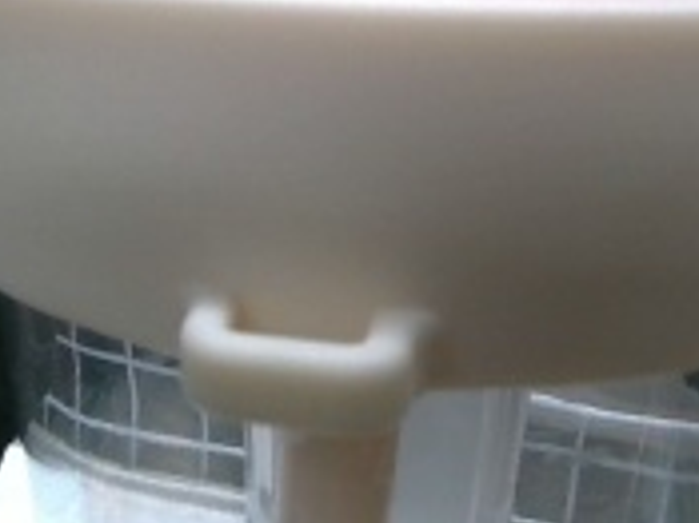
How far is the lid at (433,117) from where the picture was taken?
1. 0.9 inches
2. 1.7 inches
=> 2
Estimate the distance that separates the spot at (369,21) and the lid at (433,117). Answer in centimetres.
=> 0.6 centimetres
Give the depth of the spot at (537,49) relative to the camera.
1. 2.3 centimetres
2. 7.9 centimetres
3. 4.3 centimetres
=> 3
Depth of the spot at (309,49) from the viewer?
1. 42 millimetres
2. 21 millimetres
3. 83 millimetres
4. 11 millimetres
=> 1
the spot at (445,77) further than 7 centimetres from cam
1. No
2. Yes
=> 1
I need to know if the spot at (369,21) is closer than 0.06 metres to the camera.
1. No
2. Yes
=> 2
